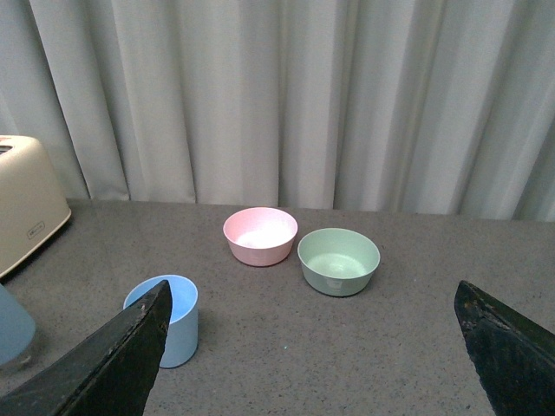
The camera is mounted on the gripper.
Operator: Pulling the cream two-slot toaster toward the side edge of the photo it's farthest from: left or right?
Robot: right
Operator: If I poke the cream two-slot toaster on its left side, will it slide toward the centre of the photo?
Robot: yes
